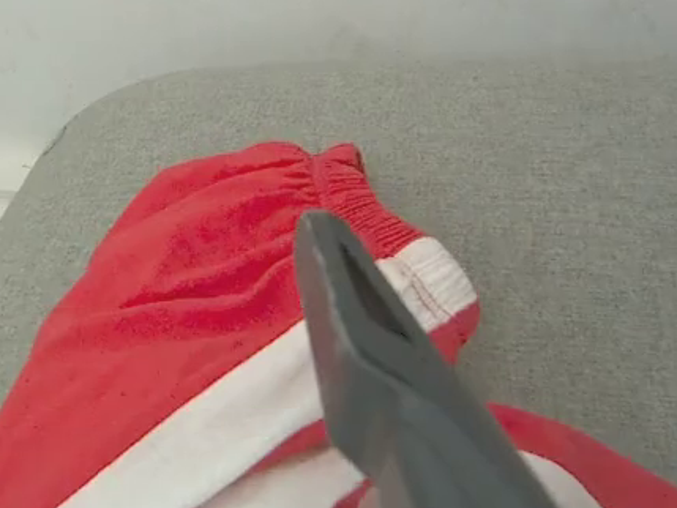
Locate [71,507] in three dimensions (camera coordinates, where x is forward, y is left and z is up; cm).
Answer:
(19.9, 7.0, -6.7)

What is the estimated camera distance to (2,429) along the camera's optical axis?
0.747 ft

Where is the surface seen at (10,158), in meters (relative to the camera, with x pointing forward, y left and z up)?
(0.706, 0.320, 0.092)

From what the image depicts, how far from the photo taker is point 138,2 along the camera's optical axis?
0.546 meters

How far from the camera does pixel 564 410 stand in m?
0.263

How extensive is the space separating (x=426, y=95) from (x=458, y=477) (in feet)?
1.095

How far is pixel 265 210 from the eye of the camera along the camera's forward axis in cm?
26.3

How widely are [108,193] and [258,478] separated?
215 millimetres

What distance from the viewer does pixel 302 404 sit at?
0.200 metres

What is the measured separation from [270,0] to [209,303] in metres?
0.360

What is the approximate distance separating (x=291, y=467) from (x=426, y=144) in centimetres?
19.8

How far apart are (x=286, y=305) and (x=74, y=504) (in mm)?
79

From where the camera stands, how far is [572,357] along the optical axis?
0.276 metres

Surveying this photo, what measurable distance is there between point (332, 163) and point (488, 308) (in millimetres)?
75

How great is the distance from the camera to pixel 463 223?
32.3 cm

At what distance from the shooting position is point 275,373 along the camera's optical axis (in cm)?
20.6

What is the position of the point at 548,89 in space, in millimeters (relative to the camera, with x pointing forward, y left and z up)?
(385, -97, 79)

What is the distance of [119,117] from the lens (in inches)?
16.77
